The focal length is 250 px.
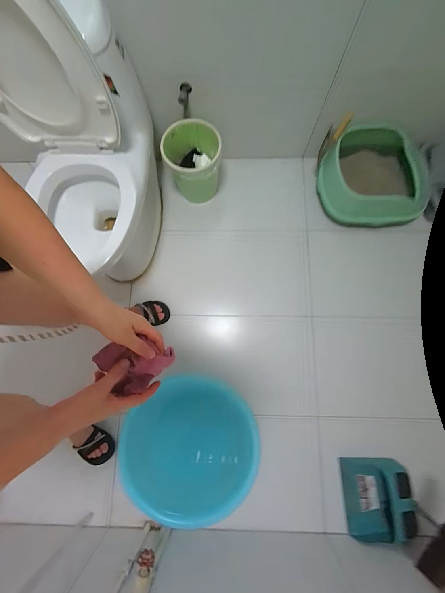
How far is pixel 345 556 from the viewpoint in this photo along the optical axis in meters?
0.79

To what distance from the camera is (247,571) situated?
784 mm

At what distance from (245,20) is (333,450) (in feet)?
4.69

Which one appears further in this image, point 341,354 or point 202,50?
point 341,354

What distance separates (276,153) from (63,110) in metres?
0.84

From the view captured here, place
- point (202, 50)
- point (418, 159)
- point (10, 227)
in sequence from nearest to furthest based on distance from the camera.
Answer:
point (10, 227) < point (202, 50) < point (418, 159)

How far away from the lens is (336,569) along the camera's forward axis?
29.66 inches

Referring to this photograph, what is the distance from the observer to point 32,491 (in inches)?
39.40

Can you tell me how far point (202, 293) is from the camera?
1157mm

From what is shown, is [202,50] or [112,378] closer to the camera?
[112,378]

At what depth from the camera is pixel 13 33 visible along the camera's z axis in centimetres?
50.6

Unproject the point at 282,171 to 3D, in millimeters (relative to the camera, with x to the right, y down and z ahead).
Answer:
(284, -591, 1160)

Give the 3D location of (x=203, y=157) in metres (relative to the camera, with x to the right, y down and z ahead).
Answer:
(-0.082, -0.606, 1.068)

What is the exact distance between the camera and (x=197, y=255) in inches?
45.78

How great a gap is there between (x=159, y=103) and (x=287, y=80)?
459mm

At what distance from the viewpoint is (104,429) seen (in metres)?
0.96

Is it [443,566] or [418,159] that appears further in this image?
[418,159]

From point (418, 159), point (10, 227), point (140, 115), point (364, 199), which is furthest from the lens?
point (418, 159)

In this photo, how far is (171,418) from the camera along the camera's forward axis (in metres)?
0.94

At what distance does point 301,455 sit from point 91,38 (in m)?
1.65

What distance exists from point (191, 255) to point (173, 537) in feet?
3.71

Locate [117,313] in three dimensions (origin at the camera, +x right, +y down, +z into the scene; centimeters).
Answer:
(-15.9, 2.5, 37.1)

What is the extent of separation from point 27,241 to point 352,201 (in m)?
1.08
